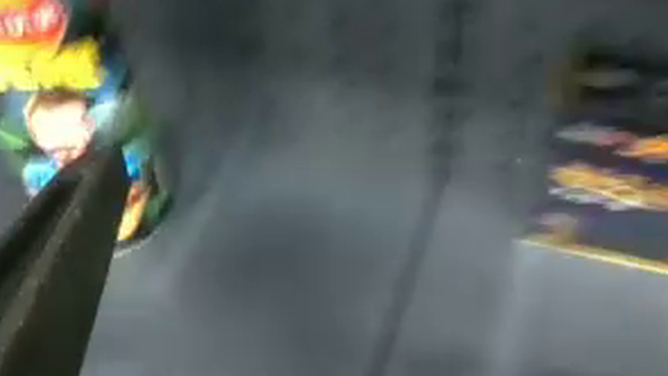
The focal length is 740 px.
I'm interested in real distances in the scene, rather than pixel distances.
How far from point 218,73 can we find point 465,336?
0.650 ft

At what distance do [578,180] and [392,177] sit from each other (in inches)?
4.81

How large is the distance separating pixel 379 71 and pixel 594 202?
124 millimetres

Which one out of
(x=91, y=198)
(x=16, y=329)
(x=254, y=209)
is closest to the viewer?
(x=16, y=329)

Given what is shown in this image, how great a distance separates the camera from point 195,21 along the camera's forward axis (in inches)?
15.68

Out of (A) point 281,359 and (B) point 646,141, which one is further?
(A) point 281,359

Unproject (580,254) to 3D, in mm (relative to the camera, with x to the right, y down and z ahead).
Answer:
(132, 36, 390)

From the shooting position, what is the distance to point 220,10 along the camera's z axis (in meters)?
0.386

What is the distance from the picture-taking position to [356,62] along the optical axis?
0.378m

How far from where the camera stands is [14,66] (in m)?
0.303

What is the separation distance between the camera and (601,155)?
1.042ft

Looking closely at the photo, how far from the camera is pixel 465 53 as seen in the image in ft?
1.146

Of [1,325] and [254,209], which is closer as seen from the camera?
[1,325]

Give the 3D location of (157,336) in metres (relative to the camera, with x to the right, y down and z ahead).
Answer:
(-0.091, 0.077, 0.386)

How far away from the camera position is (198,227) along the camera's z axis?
1.408ft

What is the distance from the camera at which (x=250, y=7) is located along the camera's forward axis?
378 mm

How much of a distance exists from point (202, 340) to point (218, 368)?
18 millimetres

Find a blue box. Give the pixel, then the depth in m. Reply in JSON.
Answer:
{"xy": [619, 195], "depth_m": 0.330}
